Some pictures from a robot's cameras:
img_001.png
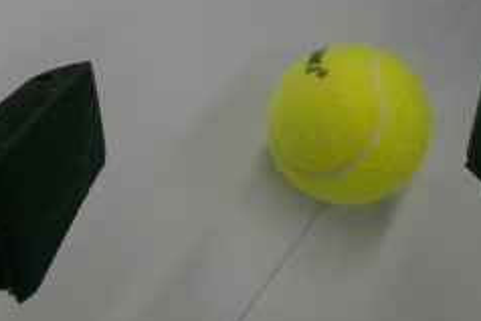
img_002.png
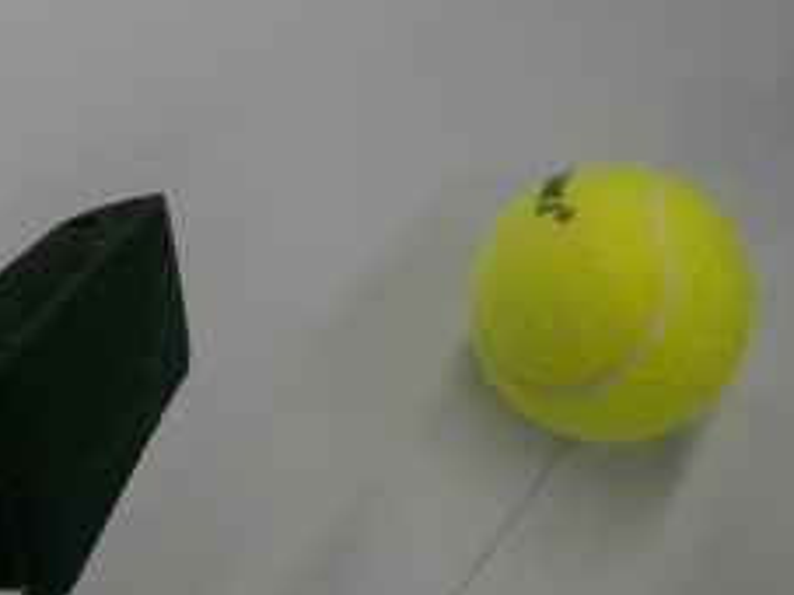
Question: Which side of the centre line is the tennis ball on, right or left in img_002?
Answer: right

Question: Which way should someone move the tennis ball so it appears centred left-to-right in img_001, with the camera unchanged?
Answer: left

